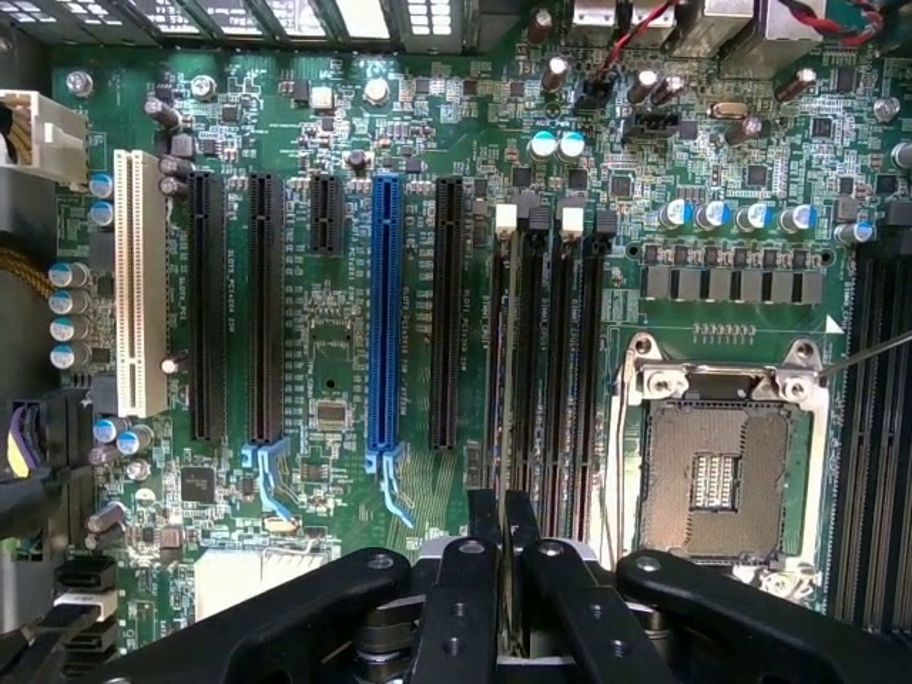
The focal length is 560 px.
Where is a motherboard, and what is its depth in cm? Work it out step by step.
Position in the image: (394, 284)
Endpoints: (62, 344), (850, 299)
Size in the image = √((850 - 62)² + (344 - 299)²) = 789 px
Actual size ≈ 26.9 cm
Depth = focal length · actual size / size in the image = 560 · 26.9 / 789 = 19.1 cm
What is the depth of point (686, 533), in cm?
19.6
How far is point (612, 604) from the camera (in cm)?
8.5
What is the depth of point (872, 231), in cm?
18.5
